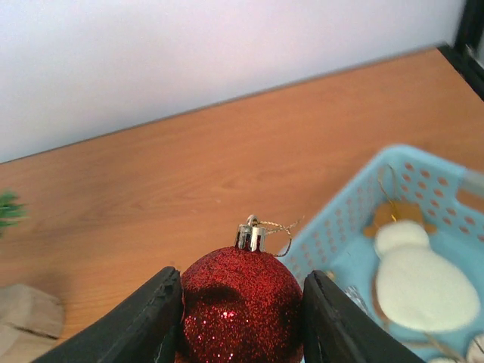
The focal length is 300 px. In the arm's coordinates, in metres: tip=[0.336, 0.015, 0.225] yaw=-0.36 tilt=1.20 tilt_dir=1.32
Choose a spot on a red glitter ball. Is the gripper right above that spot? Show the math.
Red glitter ball: pixel (243, 317)
Where the gripper would land: (246, 280)
Offset right in the picture ~ 0.002 m
Offset up in the picture ~ -0.013 m
Picture right, in the arm's axes = (cos(yaw), sin(yaw)) = (cos(-0.36), sin(-0.36)) = (0.936, -0.352)
Picture up, in the arm's axes = (-sin(yaw), cos(yaw)) = (0.352, 0.936)
Move = offset right * picture right + offset up * picture up = 0.002 * (0.936, -0.352) + (-0.013) * (0.352, 0.936) = (-0.003, -0.013) m
New position = tip + move = (0.336, 0.015) + (-0.003, -0.013) = (0.333, 0.002) m
Distance to move = sqrt((-0.003)**2 + (-0.013)**2) = 0.013 m
Lined up (within 0.02 m)? 0.013 < 0.02, so yes
